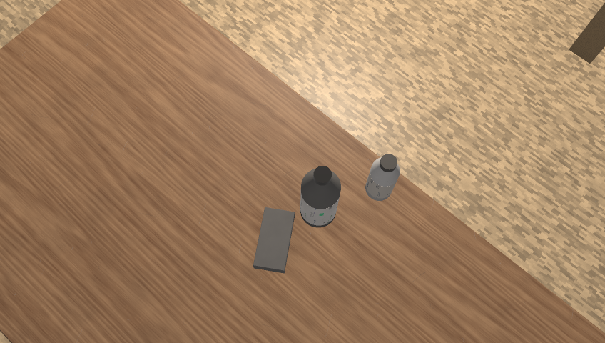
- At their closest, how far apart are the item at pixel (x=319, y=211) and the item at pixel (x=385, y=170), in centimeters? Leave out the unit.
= 6.7
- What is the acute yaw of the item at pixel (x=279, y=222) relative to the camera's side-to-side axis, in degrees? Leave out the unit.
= 80
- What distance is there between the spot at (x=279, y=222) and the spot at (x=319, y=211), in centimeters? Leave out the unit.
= 10.5
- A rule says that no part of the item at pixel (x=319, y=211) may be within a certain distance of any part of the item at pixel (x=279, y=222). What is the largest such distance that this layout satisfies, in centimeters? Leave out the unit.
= 1.1
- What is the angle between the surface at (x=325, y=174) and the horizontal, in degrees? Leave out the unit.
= 0
